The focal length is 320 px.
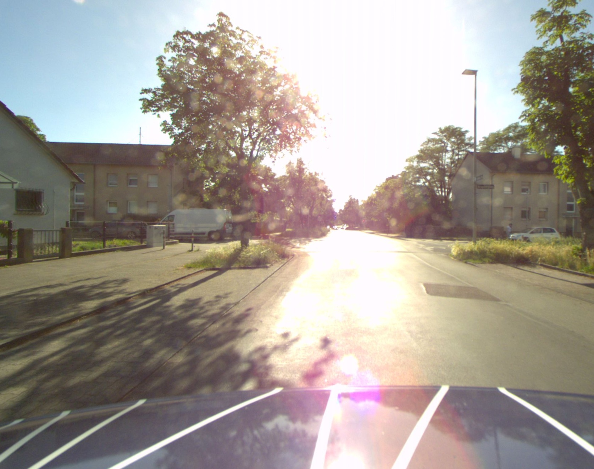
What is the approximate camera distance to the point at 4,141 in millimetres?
12878

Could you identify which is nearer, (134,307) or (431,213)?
(134,307)

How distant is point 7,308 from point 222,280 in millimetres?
4180

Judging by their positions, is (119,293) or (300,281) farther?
(300,281)

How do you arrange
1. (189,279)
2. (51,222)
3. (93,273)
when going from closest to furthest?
1. (189,279)
2. (93,273)
3. (51,222)

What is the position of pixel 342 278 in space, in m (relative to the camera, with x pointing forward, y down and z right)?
(9.30, 1.28, 1.39)

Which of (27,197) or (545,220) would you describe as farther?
(545,220)

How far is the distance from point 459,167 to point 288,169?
71.3 ft

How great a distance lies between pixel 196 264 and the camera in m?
11.1

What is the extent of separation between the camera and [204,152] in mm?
12064

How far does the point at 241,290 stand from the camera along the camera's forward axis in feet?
26.6

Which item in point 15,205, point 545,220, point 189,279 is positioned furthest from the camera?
point 545,220

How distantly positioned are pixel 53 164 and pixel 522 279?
18.4 metres

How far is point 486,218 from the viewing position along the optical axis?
32626mm

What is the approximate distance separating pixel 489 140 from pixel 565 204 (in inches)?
982

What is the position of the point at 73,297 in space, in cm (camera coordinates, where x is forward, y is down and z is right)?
(718, 125, -440)

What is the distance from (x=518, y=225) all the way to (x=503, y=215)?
206 centimetres

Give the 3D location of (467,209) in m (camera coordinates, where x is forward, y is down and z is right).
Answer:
(36.84, -2.98, 20.83)

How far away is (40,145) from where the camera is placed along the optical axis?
14.0 metres

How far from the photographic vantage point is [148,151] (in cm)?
3775

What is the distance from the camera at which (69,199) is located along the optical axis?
15729mm

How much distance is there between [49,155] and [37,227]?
2966 millimetres

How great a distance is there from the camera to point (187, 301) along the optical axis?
7112 mm
